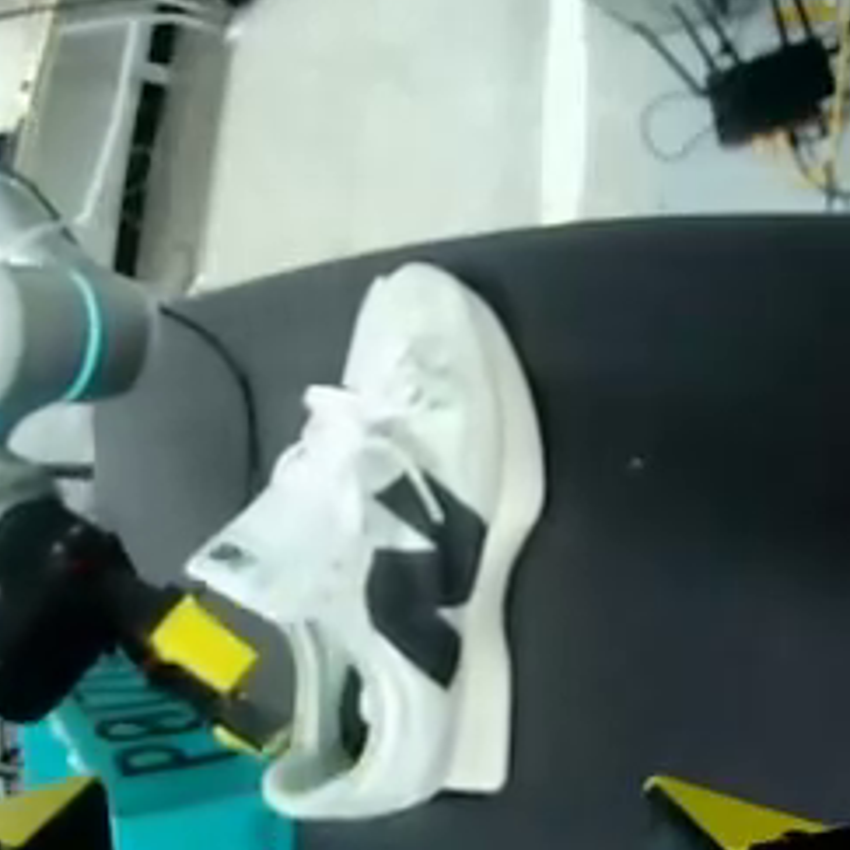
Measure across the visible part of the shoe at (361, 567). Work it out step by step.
True size ≈ 28.3 cm
Edge pixels: (327, 817), (403, 266)
Size in the image = √((403 − 327)² + (817 − 266)²) = 556 px
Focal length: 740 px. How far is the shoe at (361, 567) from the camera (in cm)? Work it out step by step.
Depth = focal length × true size / size in the image = 740 × 28.3 / 556 = 37.7 cm
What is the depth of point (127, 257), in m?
3.157
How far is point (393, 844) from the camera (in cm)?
46.5
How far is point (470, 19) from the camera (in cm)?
143.4
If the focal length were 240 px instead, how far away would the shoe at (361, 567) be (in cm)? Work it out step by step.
Depth = focal length × true size / size in the image = 240 × 28.3 / 556 = 12.2 cm
